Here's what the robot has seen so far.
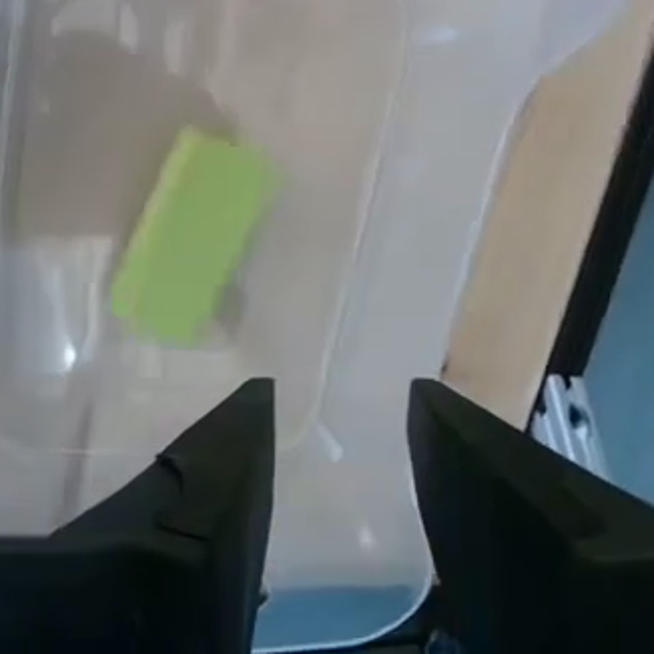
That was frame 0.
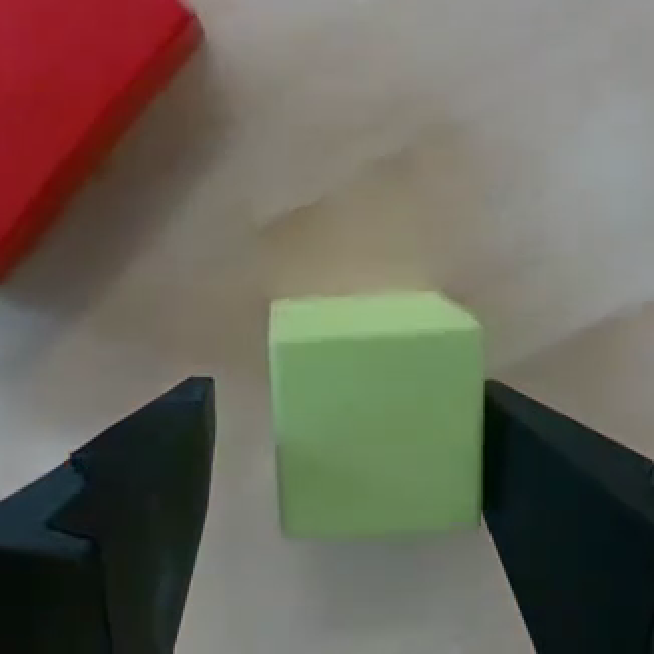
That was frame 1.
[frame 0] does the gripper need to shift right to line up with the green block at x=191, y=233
no
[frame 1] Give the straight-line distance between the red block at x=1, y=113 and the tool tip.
The Euclidean distance from the gripper fingertips to the red block at x=1, y=113 is 71 millimeters.
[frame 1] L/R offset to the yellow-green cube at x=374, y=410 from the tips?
The sideways correction needed to align the end effector with the yellow-green cube at x=374, y=410 is 1 millimeter to the right.
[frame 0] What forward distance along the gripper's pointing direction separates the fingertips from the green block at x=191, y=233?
The fingertips would draw even with the green block at x=191, y=233 after a forward move of 106 millimeters.
